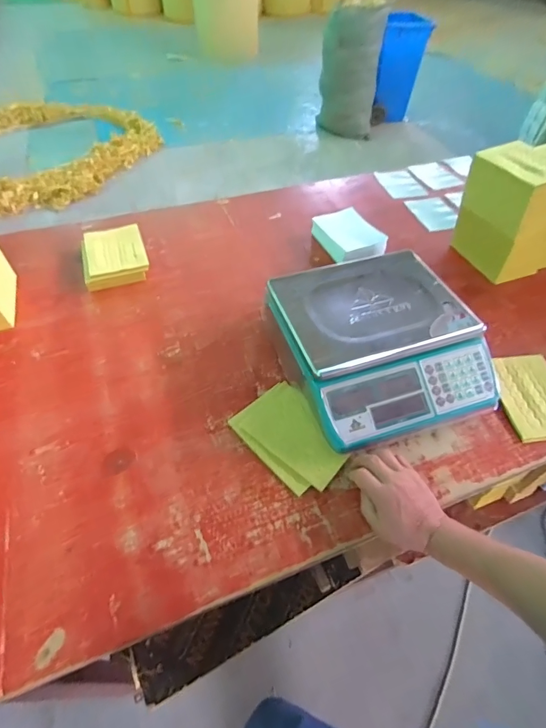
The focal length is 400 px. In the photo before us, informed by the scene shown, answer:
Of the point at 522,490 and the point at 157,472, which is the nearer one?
the point at 157,472

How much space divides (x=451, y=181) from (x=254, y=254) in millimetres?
624

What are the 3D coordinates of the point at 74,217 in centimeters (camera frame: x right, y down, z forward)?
(-121.9, -89.9, 241.9)

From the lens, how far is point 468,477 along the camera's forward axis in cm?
57.4

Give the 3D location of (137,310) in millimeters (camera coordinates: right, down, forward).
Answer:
(-264, -105, 770)

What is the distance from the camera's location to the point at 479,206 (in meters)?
0.816

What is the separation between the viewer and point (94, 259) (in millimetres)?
812

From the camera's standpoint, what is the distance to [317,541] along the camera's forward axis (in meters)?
0.521

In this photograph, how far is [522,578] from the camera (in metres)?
0.419

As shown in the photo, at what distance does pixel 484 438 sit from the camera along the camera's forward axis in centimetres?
61.5

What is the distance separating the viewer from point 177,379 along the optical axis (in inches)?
26.49

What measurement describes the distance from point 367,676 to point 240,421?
3.427 ft

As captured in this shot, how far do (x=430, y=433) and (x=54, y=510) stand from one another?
54.9 cm

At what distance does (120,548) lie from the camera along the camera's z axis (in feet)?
1.667

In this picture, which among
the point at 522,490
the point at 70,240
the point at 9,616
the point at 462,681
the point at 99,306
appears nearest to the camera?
the point at 9,616

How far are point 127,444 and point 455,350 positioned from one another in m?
0.529

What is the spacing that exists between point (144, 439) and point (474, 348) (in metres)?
0.534

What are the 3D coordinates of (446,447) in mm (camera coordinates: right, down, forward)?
(266, 128, 605)

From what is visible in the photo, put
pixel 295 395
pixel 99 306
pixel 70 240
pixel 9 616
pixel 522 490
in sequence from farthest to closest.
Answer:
pixel 522 490 > pixel 70 240 > pixel 99 306 > pixel 295 395 > pixel 9 616

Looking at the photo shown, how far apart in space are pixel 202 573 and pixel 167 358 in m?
0.353

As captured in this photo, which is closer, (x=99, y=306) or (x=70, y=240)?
(x=99, y=306)

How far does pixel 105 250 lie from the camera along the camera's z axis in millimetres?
829

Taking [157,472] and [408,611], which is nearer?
[157,472]
